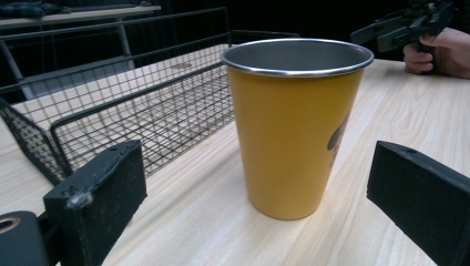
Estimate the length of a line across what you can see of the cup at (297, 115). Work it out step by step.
True size ≈ 13.0 cm
Edge pixels: (297, 39), (297, 218)
Apparent size = 218 − 39 = 179 px
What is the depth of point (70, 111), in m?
0.363
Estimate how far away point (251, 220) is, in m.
0.177
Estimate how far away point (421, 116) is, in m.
0.293
